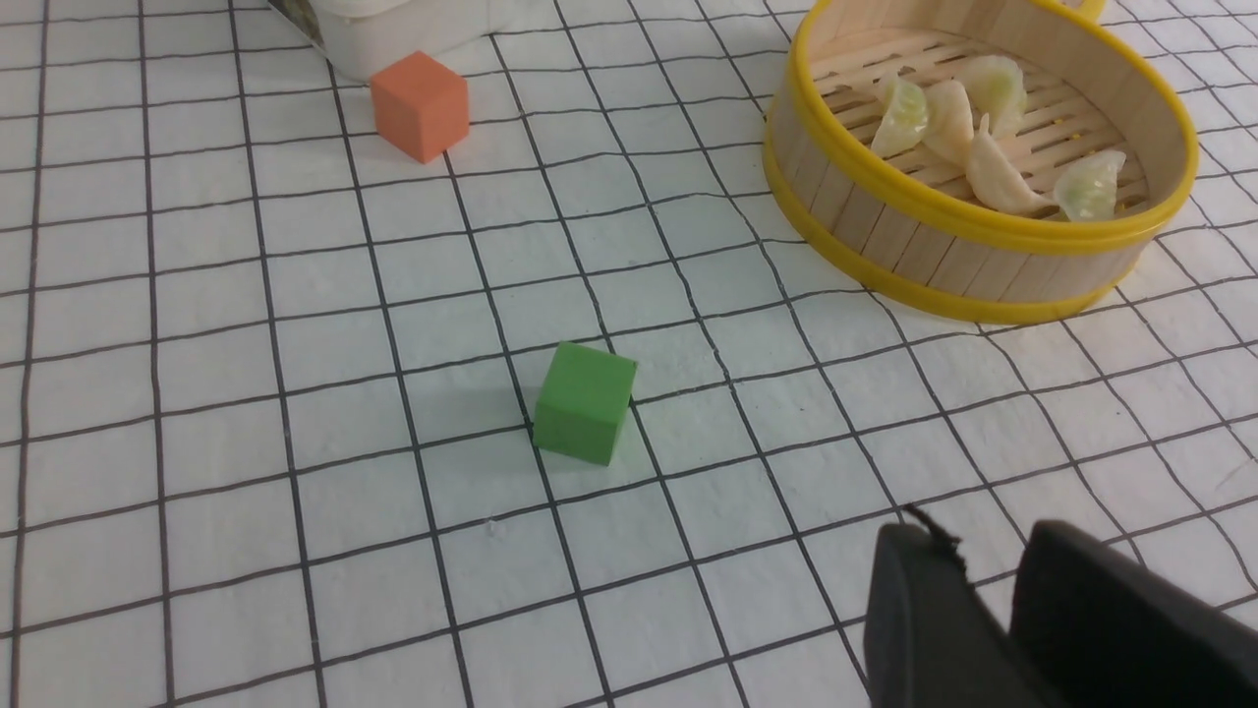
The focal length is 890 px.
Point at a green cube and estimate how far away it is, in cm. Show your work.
Position in the image: (583, 404)
Endpoints: (568, 455), (598, 351)
Apparent size = sqrt((598 - 568)^2 + (455 - 351)^2) = 108 px
Physical size ≈ 4.5 cm
Depth = focal length * physical size / apparent size = 890 * 4.5 / 108 = 37.1 cm
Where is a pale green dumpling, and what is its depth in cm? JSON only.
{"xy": [1085, 190], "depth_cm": 43.2}
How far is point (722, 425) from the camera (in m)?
0.396
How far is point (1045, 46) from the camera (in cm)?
53.0
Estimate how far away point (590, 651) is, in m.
0.327
